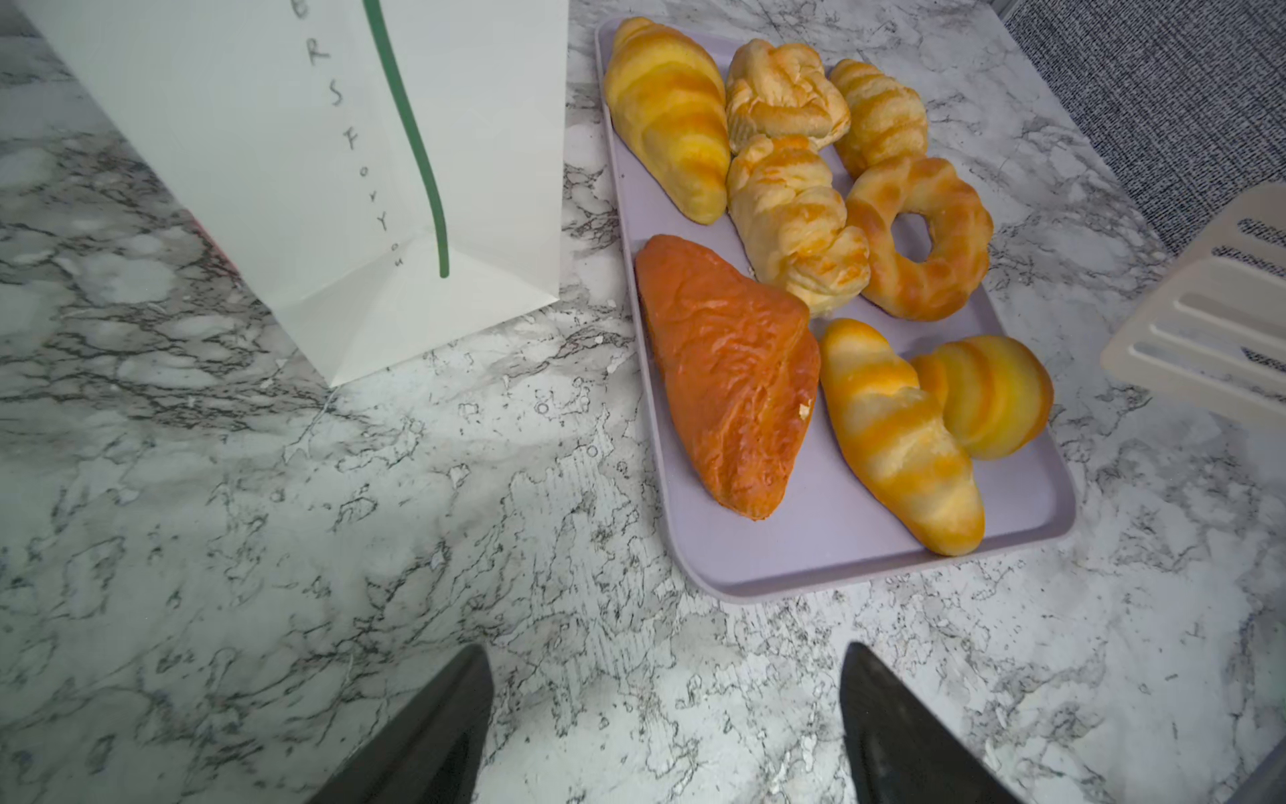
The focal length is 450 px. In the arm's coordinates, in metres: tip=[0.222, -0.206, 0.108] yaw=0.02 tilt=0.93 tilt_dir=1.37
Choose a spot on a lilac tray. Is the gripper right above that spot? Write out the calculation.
Lilac tray: pixel (836, 558)
Going straight down, the gripper lands at: (586, 653)
Error right in the image ≈ 0.123 m
Error up in the image ≈ 0.040 m
Image right, in the arm's axes = (cos(yaw), sin(yaw)) = (cos(0.02), sin(0.02)) = (1.000, 0.020)
Image up, in the arm's axes = (-sin(yaw), cos(yaw)) = (-0.020, 1.000)
Move = error right × image right + error up × image up = 0.123 × (1.000, 0.020) + 0.040 × (-0.020, 1.000) = (0.122, 0.042) m
Goal = tip + move = (0.222, -0.206) + (0.122, 0.042) = (0.344, -0.164) m
Distance to move = √(0.122² + 0.042²) = 0.129 m
Lined up (within 0.02 m)? 0.129 ≥ 0.02, so no
